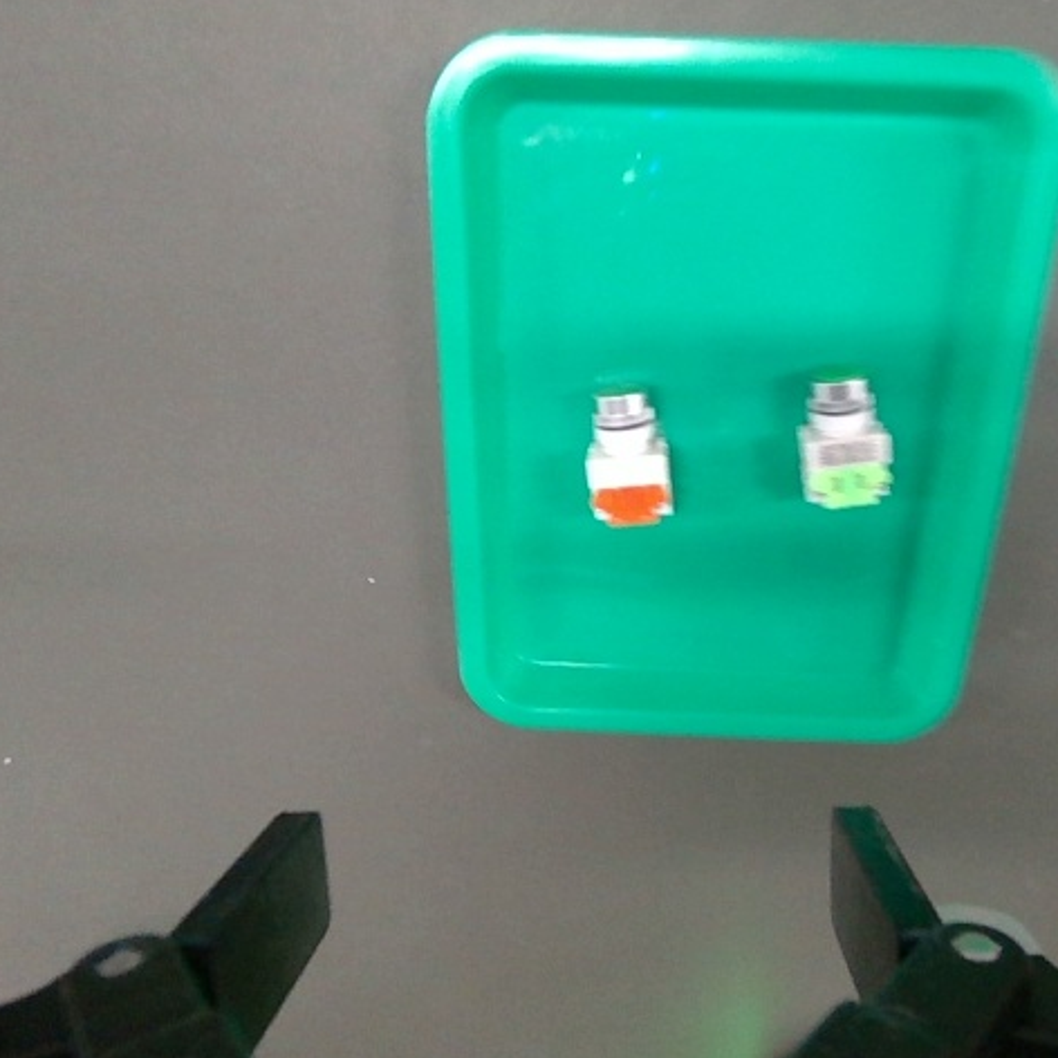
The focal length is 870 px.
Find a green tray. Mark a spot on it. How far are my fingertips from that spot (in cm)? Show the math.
Where the fingertips would meet: at (582, 866), depth ≈ 16.4 cm
Green tray: at (743, 214), depth ≈ 38.7 cm
Forward = object depth - fingertip depth = 38.7 - 16.4 = 22.3 cm
Right of the fingertips ≈ 5.8 cm
Down from the fingertips ≈ -20.7 cm
Total distance = √(forward² + right² + down²) = √(22.3² + 5.8² + (-20.7)²) = 31.0 cm
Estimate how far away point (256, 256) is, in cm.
40.1
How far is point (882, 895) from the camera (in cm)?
12.0
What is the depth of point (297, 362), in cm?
42.1
